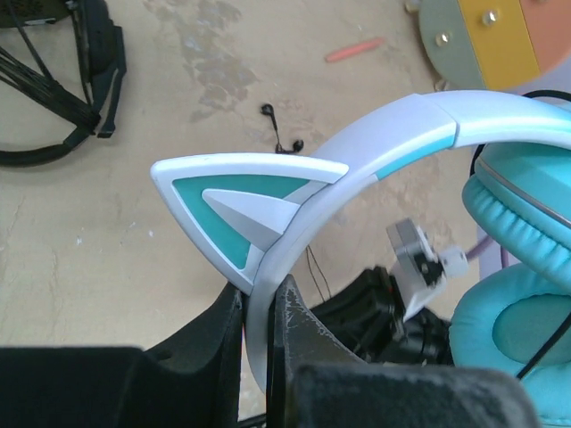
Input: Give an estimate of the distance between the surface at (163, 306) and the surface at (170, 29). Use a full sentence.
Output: The direct distance between the surface at (163, 306) and the surface at (170, 29) works out to 322 mm.
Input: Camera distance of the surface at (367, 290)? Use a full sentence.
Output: From the viewpoint of this photo, the surface at (367, 290) is 344 mm away.
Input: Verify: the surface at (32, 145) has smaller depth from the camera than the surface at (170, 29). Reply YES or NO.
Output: YES
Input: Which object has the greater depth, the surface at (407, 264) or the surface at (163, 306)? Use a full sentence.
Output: Measured from the camera, the farther of the surface at (407, 264) and the surface at (163, 306) is the surface at (163, 306).
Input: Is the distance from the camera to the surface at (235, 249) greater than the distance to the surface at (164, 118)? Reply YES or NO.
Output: NO
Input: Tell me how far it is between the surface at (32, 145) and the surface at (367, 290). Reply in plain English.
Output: Straight-line distance, the surface at (32, 145) to the surface at (367, 290): 347 mm.
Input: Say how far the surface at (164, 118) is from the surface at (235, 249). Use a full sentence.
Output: Measured in 3D, the distance from the surface at (164, 118) to the surface at (235, 249) is 369 mm.
